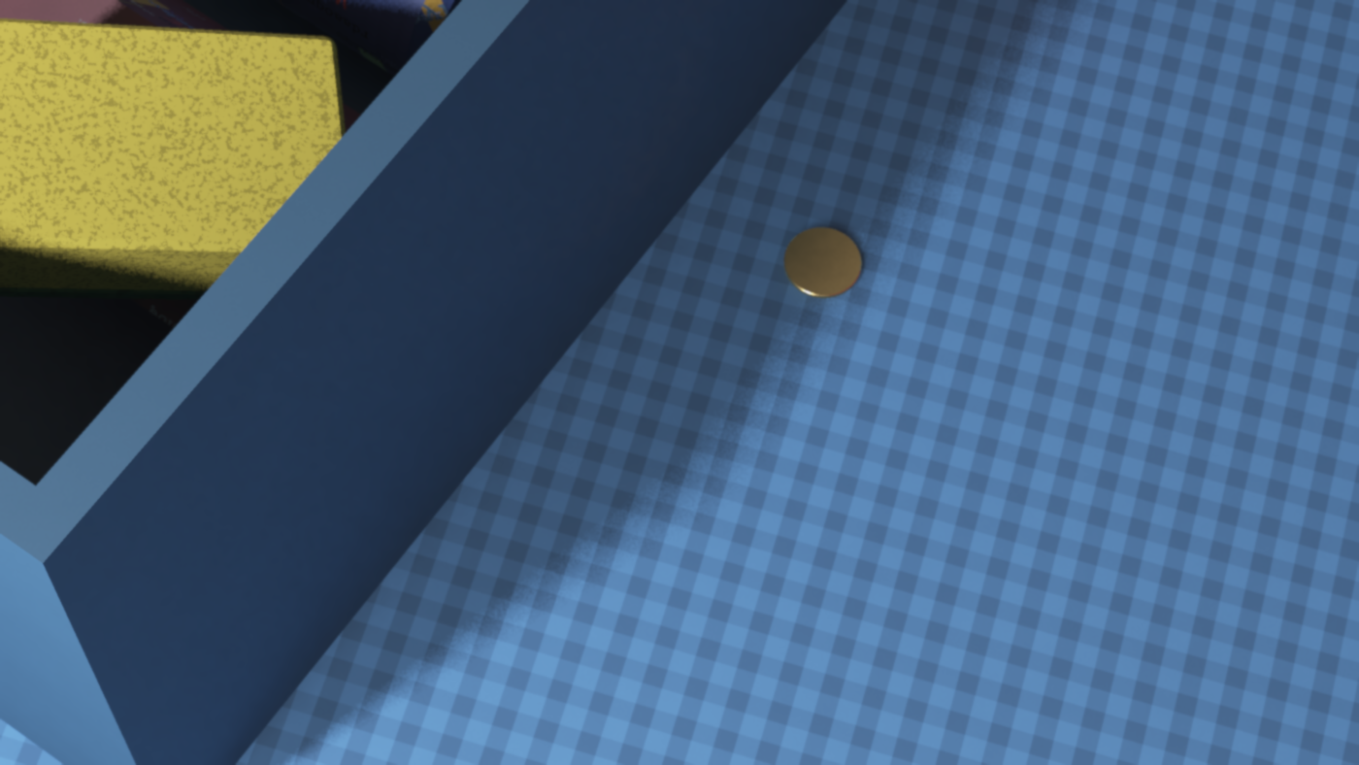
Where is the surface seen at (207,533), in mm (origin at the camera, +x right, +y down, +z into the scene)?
(-115, 37, 665)

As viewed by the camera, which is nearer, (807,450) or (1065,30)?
(807,450)

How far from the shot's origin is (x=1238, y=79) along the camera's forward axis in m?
0.91

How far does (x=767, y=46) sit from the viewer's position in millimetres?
861

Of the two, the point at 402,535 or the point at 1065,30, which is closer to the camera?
the point at 402,535

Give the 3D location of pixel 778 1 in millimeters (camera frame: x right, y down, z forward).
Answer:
(30, -117, 843)

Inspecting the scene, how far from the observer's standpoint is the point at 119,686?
26.48 inches

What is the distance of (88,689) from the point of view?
2.207 feet

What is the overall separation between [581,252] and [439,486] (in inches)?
3.23

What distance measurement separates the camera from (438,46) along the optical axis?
646 millimetres

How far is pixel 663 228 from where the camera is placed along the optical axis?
0.88 metres

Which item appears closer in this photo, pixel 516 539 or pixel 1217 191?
pixel 516 539

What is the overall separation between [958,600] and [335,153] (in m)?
0.28

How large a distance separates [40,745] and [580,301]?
0.21m

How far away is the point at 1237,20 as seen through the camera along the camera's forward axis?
0.92 m

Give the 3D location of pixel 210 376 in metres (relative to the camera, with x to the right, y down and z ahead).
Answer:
(-0.105, -0.001, 0.610)

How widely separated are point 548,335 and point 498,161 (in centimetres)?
13.8

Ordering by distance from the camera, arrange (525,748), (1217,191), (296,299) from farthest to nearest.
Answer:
(1217,191)
(525,748)
(296,299)

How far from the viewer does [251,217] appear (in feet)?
2.41

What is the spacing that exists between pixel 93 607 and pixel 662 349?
0.894 feet

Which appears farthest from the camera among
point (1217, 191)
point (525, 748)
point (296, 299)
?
point (1217, 191)

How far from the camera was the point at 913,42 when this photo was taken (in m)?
0.91

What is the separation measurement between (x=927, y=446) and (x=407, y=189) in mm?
251
